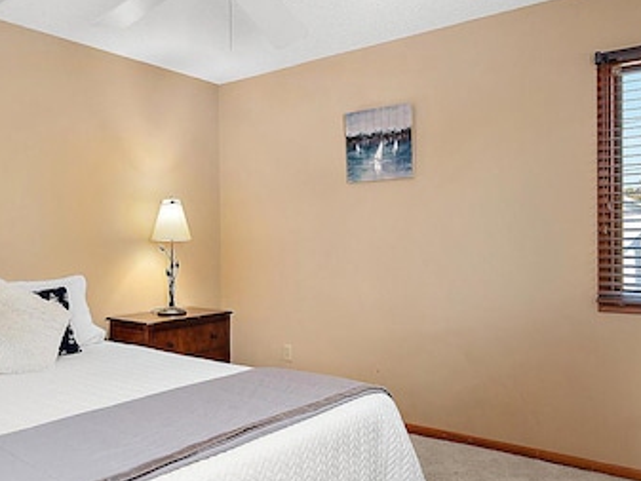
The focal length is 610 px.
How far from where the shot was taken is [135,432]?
1739mm

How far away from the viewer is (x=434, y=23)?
12.8ft

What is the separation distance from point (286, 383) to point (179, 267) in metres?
2.38

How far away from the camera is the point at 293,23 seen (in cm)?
271

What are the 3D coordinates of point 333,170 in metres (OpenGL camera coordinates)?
(0.08, 0.48, -4.41)

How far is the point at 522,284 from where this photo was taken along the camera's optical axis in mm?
3657

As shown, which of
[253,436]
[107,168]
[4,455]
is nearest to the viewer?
[4,455]

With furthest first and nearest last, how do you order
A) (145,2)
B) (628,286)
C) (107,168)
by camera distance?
(107,168), (628,286), (145,2)

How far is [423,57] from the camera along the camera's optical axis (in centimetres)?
406

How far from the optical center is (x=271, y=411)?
6.63 ft

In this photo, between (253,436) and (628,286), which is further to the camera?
(628,286)

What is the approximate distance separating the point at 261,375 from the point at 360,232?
75.7 inches

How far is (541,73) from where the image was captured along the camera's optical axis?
366 cm

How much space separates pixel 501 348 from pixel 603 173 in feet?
3.61

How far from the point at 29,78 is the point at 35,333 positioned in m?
1.66

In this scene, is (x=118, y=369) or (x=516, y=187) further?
(x=516, y=187)

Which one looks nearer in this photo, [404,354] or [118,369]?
[118,369]

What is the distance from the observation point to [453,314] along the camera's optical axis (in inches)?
153

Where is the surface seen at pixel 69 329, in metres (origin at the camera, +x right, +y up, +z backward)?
(-1.33, -0.47, -3.08)

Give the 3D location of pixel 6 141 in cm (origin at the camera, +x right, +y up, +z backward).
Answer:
(-182, 57, -343)

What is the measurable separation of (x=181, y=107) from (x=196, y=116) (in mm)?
173

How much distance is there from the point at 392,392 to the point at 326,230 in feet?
4.00

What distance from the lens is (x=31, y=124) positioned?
141 inches
